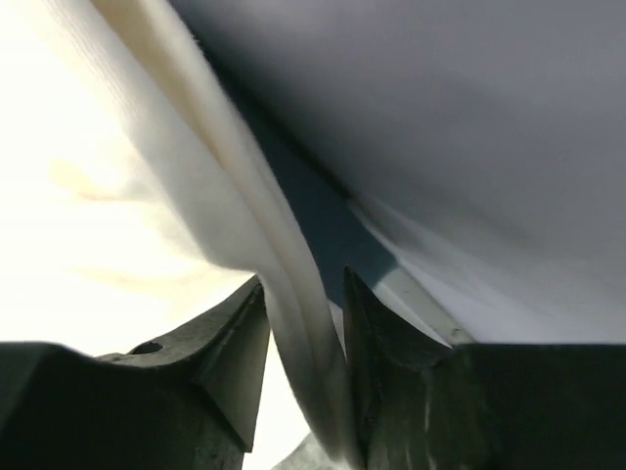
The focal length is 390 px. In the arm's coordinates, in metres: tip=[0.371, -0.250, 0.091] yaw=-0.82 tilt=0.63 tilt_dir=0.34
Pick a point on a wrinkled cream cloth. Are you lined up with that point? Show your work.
Wrinkled cream cloth: at (142, 200)
Where the gripper would land if it went straight down: (307, 280)
Gap right in the image: about -0.068 m
Gap up in the image: about 0.020 m
Image right, in the arm's axes = (cos(yaw), sin(yaw)) = (cos(-0.82), sin(-0.82)) = (0.682, -0.731)
Image up, in the arm's axes = (-sin(yaw), cos(yaw)) = (0.731, 0.682)
Move = gap right * image right + gap up * image up = -0.068 * (0.682, -0.731) + 0.020 * (0.731, 0.682) = (-0.032, 0.063) m
Goal = tip + move = (0.371, -0.250) + (-0.032, 0.063) = (0.339, -0.187) m
Distance to move = sqrt((-0.032)^2 + 0.063^2) = 0.071 m
Lined up (within 0.02 m)? 0.071 >= 0.02, so no
